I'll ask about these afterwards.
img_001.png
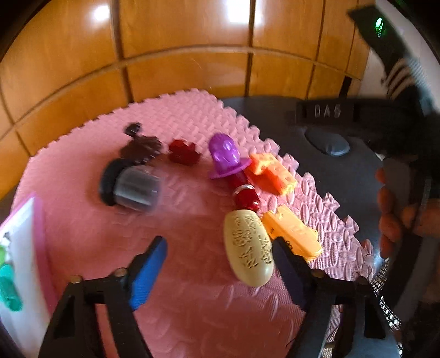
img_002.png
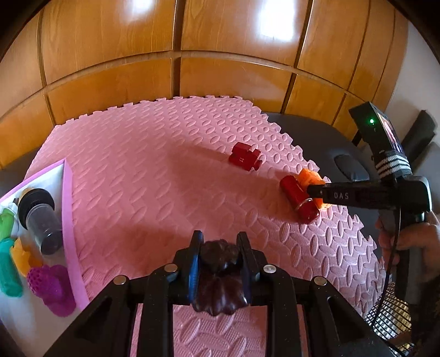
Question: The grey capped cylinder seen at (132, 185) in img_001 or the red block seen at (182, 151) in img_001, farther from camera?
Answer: That's the red block.

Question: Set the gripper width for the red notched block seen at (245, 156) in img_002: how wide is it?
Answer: Something like 4.7 centimetres.

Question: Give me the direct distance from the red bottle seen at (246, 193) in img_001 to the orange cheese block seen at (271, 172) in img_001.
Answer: Around 5.3 centimetres, point to point.

